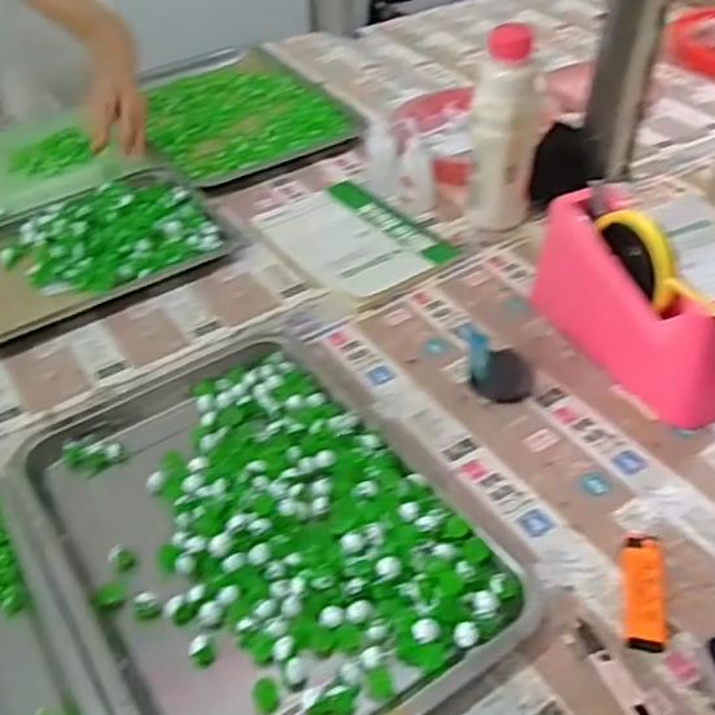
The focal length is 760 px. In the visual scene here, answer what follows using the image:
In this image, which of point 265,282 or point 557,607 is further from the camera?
point 265,282

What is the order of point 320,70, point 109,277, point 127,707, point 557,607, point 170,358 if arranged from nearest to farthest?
point 127,707 → point 557,607 → point 170,358 → point 109,277 → point 320,70

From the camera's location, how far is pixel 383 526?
1.711ft

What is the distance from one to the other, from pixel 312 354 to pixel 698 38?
949mm

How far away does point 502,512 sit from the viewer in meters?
0.558

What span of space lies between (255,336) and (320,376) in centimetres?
8.9

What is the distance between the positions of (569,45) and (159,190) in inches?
29.75

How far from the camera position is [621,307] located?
0.626 metres

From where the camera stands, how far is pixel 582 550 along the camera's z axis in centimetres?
53.1

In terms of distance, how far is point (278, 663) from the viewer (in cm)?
46.4

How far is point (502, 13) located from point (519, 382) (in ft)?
3.172

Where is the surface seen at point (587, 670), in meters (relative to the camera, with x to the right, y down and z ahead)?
(0.140, 0.191, 0.464)

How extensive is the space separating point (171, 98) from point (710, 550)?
3.043 feet

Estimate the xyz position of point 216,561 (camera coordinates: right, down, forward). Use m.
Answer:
(-0.097, 0.140, 0.518)

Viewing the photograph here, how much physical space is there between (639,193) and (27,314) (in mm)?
679

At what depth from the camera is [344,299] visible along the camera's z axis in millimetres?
753

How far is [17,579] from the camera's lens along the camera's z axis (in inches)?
20.25

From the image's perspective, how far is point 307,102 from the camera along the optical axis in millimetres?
1051

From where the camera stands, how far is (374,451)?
0.582m

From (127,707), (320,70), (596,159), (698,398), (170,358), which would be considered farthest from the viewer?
(320,70)

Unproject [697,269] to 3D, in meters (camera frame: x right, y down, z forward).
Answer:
(0.331, -0.085, 0.755)

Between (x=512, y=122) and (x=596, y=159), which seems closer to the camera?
(x=512, y=122)

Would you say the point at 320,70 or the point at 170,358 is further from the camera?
the point at 320,70
